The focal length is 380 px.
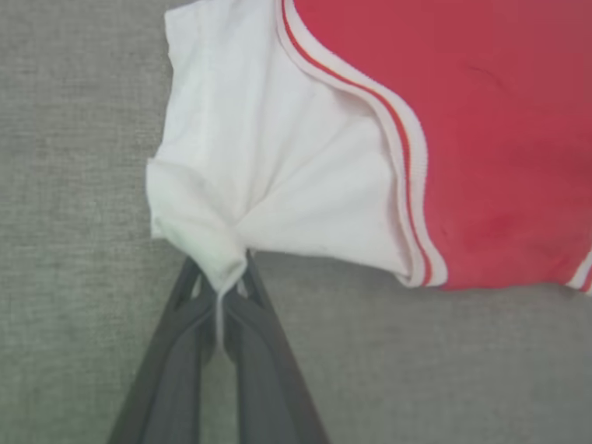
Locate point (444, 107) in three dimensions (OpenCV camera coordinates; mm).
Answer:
(67, -53, 187)

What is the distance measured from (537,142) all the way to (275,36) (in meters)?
0.131

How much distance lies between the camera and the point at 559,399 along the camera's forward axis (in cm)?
15.6

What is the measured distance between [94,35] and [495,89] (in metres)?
0.193

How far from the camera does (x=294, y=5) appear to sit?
0.590 feet

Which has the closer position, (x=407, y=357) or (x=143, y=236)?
(x=143, y=236)

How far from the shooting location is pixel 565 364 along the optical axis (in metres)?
0.162

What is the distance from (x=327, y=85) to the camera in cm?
16.8

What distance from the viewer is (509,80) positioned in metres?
0.213

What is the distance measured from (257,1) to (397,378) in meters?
0.163

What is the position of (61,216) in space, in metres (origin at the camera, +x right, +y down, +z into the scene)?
(-0.076, -0.002, 0.113)

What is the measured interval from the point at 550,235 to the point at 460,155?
0.167 feet

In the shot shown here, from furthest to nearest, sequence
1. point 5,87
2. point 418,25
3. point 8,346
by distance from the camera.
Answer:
point 418,25 → point 5,87 → point 8,346

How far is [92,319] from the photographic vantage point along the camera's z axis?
0.106 metres

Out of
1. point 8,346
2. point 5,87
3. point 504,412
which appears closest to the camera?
point 8,346

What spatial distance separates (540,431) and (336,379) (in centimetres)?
8.1

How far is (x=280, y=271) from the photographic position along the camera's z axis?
0.134m

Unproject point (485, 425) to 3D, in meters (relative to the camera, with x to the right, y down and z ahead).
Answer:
(0.065, 0.071, 0.142)

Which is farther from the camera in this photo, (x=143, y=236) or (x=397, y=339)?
(x=397, y=339)

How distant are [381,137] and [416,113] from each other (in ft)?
0.099

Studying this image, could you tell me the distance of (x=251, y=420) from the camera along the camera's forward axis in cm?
6.2

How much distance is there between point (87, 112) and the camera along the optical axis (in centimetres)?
13.0
